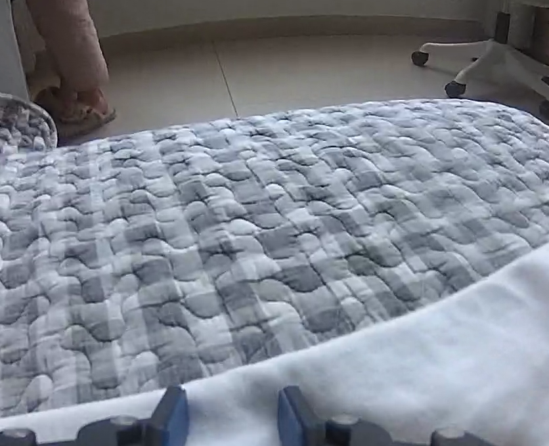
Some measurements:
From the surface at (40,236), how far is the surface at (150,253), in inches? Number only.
2.9

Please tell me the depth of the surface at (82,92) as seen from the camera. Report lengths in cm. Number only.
130.6

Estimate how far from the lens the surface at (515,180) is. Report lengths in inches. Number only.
12.2

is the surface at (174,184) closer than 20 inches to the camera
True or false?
True.

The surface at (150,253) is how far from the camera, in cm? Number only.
25.1

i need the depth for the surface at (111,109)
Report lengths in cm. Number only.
142.7

